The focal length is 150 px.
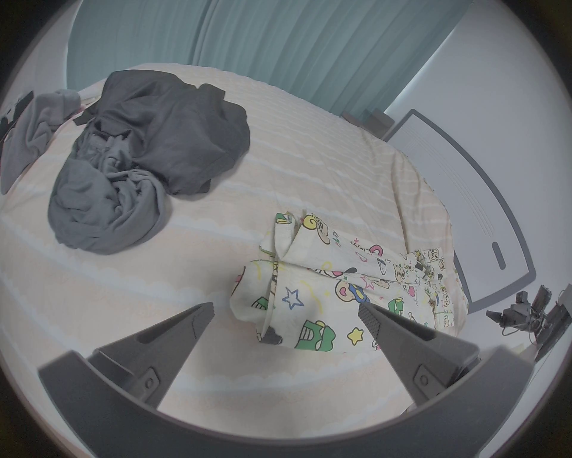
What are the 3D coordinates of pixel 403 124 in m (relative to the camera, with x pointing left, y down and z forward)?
(-1.032, -0.912, 0.975)

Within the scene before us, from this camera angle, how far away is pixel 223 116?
0.242 meters

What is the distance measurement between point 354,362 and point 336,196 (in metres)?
0.284

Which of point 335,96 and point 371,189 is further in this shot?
point 335,96

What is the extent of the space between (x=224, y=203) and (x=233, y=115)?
0.741 ft

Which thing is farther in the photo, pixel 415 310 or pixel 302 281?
pixel 415 310

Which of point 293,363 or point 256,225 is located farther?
point 256,225

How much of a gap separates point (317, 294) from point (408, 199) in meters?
0.653

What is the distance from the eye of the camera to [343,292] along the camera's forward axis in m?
0.164

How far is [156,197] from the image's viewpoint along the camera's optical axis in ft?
0.418

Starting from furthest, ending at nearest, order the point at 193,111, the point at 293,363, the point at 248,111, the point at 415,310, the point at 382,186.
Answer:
1. the point at 382,186
2. the point at 248,111
3. the point at 415,310
4. the point at 193,111
5. the point at 293,363

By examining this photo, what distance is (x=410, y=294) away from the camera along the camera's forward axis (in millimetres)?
237

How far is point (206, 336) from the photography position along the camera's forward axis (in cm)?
11.1

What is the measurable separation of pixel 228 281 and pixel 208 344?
6.3cm

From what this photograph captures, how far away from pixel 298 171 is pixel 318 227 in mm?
179

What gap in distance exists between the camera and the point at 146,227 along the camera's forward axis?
11.8 centimetres

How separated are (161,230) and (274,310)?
14.4cm

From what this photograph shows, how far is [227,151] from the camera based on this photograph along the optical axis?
193mm

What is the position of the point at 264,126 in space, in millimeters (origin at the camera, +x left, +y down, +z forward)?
(54, -271, 363)

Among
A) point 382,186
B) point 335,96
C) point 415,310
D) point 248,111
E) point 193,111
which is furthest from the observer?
point 335,96

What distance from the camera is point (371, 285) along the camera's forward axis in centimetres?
17.7

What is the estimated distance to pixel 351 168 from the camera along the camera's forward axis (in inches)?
17.46

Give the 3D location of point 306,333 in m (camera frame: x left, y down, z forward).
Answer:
(-0.020, 0.099, 0.130)
